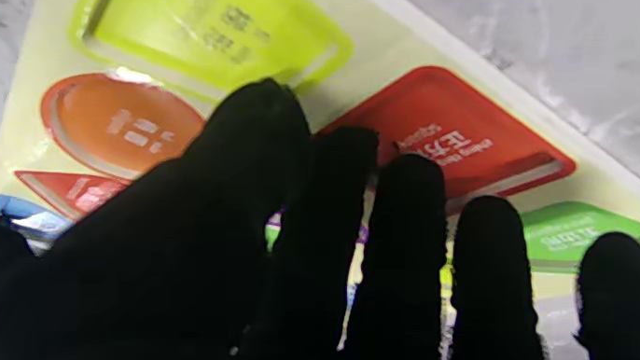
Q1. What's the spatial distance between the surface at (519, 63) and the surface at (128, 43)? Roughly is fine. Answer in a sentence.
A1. A straight line from the surface at (519, 63) to the surface at (128, 43) would be 3 inches long.

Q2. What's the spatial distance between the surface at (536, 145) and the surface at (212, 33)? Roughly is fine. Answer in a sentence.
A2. A straight line from the surface at (536, 145) to the surface at (212, 33) would be 3 inches long.

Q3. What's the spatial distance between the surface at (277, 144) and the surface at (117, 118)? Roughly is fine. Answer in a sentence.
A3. A straight line from the surface at (277, 144) to the surface at (117, 118) would be 3 inches long.

